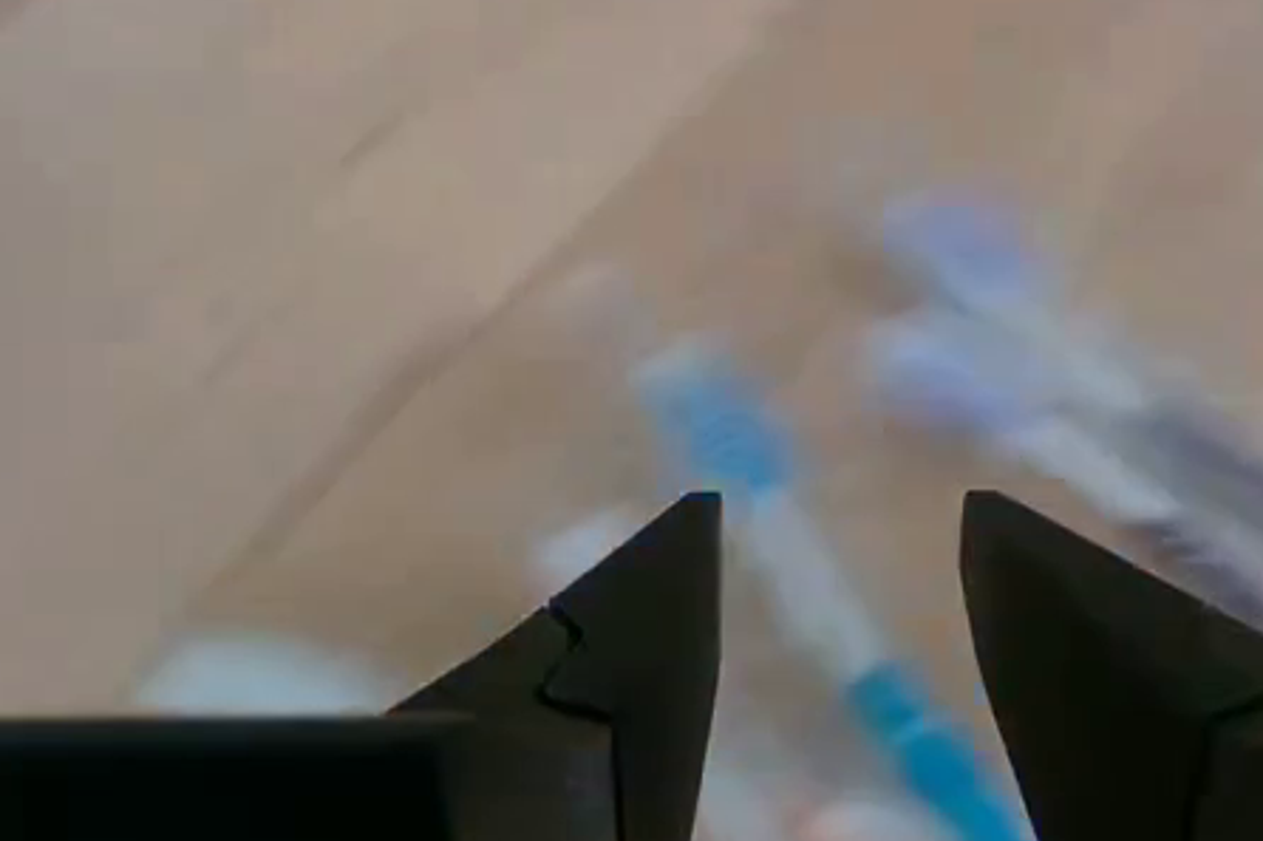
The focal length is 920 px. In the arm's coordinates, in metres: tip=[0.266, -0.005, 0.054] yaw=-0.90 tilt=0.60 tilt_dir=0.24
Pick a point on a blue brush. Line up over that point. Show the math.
Blue brush: at (791, 564)
Spot straight below the gripper: (719, 529)
Offset right in the picture ~ 0.014 m
Offset up in the picture ~ -0.006 m
Picture right, in the arm's axes = (cos(yaw), sin(yaw)) = (cos(-0.90), sin(-0.90)) = (0.622, -0.783)
Picture up, in the arm's axes = (-sin(yaw), cos(yaw)) = (0.783, 0.622)
Move = offset right * picture right + offset up * picture up = 0.014 * (0.622, -0.783) + (-0.006) * (0.783, 0.622) = (0.004, -0.015) m
New position = tip + move = (0.266, -0.005) + (0.004, -0.015) = (0.270, -0.020) m
Distance to move = sqrt(0.004**2 + (-0.015)**2) = 0.016 m
Lined up before moving (within 0.02 m)? 0.016 < 0.02, so yes
